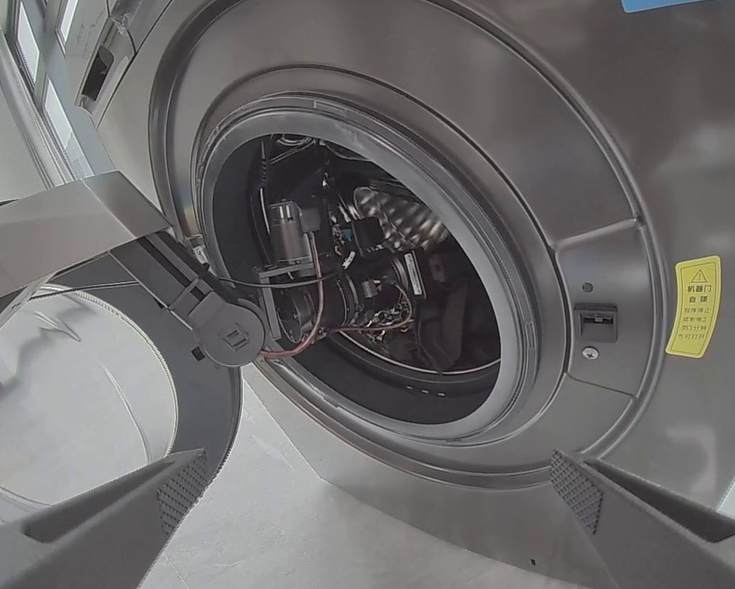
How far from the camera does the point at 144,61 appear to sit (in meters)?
0.234

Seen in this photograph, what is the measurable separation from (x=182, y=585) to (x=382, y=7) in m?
0.908

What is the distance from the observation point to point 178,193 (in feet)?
1.122

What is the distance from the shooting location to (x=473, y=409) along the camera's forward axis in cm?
30.7

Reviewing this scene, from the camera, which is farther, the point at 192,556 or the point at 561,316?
the point at 192,556

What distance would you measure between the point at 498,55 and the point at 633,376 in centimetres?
17.3

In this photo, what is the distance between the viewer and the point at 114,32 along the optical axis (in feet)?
0.741

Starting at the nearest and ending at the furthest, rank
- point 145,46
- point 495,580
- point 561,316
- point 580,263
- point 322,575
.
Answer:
point 580,263, point 561,316, point 145,46, point 495,580, point 322,575

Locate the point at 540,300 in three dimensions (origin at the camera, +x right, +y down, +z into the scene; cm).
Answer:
(9.2, 0.4, 18.6)

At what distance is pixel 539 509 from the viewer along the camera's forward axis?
30.0 cm

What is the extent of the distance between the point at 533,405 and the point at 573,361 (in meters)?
0.054

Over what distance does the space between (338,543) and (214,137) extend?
643 mm

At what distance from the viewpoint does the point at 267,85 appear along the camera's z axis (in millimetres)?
199

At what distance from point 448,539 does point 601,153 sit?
1.901ft

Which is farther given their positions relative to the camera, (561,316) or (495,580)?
(495,580)

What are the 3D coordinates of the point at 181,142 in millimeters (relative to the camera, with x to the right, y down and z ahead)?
(-163, -130, 285)

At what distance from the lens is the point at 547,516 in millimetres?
302

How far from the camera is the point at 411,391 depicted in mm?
405

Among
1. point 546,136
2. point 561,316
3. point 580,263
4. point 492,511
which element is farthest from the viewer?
point 492,511

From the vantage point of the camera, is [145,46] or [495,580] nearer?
[145,46]

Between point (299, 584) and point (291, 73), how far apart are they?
2.328 ft

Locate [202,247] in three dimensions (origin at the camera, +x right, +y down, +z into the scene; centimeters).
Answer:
(-18.2, -5.0, 38.5)

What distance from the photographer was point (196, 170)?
29.8cm
